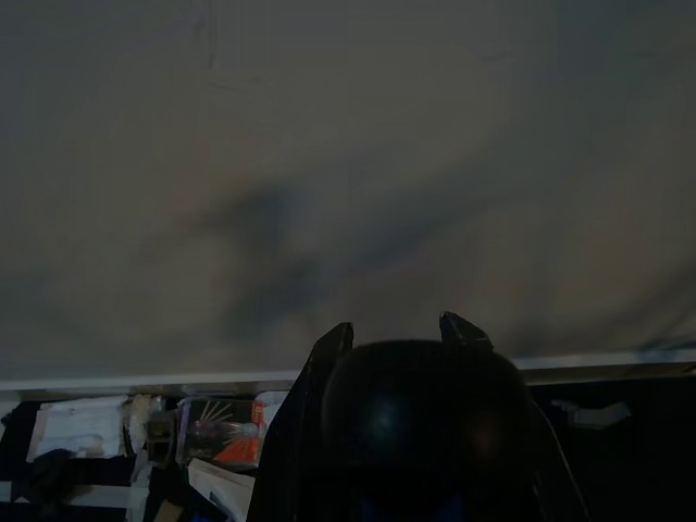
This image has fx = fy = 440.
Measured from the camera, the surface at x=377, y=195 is 13.4 inches away.
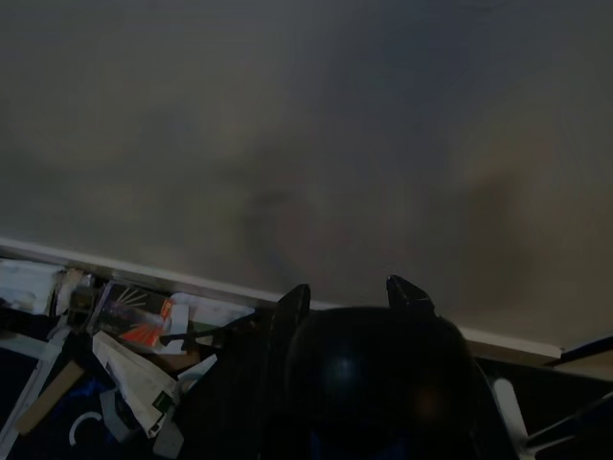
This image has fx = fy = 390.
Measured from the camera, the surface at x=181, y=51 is 10.3 inches away.
